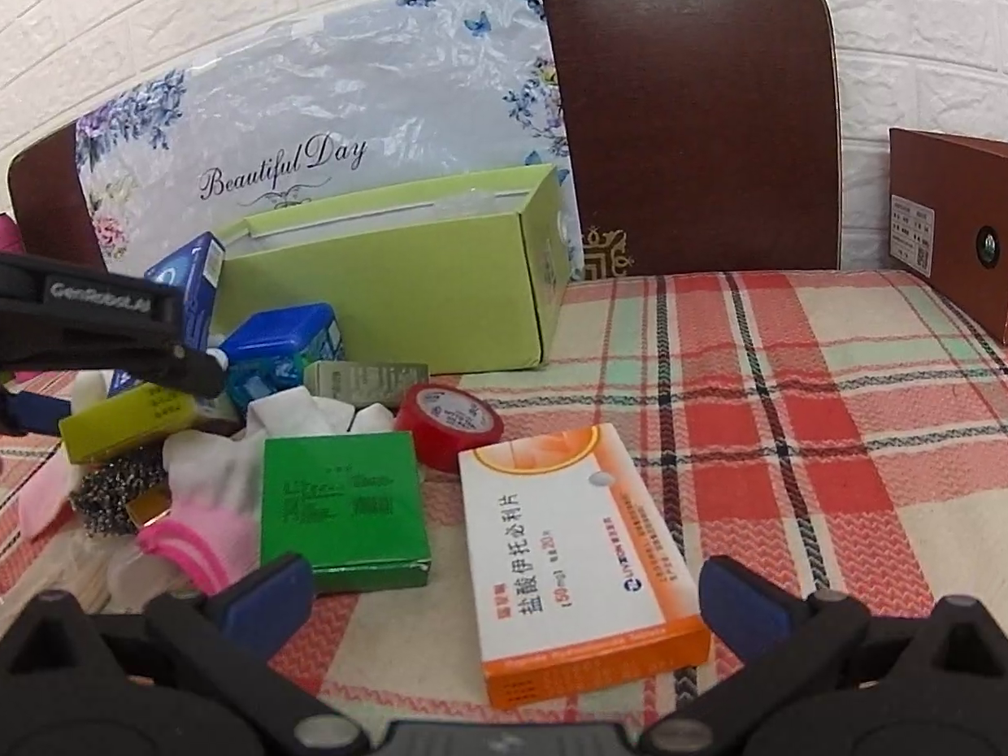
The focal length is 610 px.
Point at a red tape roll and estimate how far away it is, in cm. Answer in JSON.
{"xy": [449, 418], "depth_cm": 25.9}
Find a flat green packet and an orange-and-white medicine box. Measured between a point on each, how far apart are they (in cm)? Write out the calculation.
Flat green packet: pixel (343, 506), depth: about 21.0 cm
Orange-and-white medicine box: pixel (578, 559), depth: about 18.6 cm
Difference in the image plane: about 8.2 cm
Depth difference = 21.0 - 18.6 = 2.4 cm
Straight-line distance = sqrt(difference in the image plane^2 + depth difference^2) = sqrt(8.2^2 + 2.4^2) = 8.5 cm
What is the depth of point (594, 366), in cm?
33.1
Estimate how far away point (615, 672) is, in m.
0.159
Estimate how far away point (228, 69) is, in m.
0.417
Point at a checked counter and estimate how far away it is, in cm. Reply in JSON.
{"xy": [866, 454], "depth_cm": 22.8}
